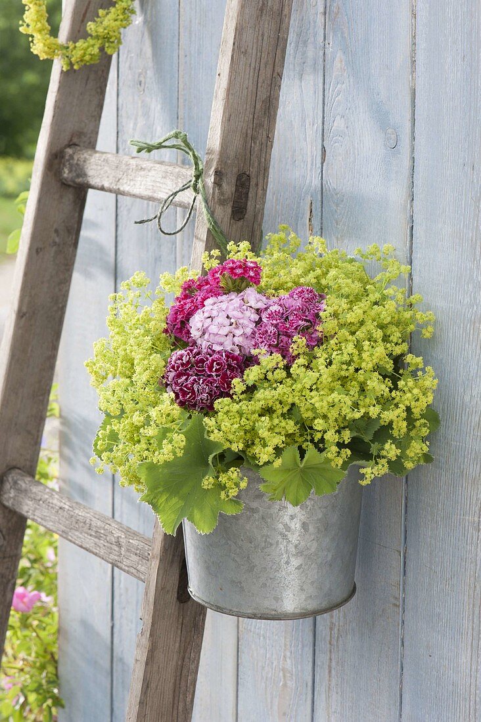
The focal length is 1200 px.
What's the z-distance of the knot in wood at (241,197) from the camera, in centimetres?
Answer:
126.4cm
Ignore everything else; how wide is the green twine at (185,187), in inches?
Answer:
3.3in
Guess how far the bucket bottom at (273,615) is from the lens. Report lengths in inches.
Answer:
45.1in
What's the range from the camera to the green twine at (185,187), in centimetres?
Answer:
128.0cm
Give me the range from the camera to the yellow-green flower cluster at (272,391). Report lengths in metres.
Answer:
1.073m
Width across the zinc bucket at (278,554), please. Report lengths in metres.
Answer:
0.167m
